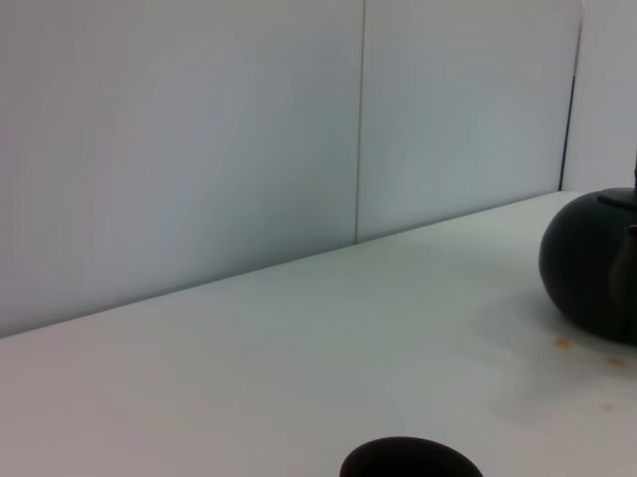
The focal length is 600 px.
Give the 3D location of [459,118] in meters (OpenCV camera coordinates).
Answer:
(0.166, -0.138, 0.685)

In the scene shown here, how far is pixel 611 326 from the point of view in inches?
15.00

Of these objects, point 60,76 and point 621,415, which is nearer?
point 621,415

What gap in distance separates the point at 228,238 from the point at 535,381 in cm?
27.5

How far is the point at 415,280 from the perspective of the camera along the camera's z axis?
510 mm

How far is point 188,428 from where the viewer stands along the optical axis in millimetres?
300

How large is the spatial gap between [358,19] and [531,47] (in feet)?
0.973

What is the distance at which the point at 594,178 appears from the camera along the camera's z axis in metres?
0.842

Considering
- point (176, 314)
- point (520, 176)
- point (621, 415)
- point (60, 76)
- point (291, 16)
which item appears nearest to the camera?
point (621, 415)

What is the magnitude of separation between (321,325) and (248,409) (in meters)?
0.114

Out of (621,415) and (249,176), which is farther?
(249,176)

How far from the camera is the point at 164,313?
44.1 centimetres

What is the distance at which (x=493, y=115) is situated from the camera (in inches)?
28.60

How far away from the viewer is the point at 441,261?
55.8 cm

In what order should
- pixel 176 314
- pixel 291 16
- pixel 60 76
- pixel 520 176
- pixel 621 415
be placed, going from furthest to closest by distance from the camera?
pixel 520 176, pixel 291 16, pixel 176 314, pixel 60 76, pixel 621 415

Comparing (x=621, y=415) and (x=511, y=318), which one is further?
(x=511, y=318)

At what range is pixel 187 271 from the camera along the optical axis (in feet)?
1.640

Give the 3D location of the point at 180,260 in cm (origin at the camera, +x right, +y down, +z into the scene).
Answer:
(-10.7, 1.6, 49.3)

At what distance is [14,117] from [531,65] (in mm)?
603

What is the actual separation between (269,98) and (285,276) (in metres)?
0.152

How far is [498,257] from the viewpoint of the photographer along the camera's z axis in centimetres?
57.2

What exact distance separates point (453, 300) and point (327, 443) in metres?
0.209

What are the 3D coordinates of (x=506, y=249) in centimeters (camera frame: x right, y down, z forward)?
(19.0, 0.9, 59.7)
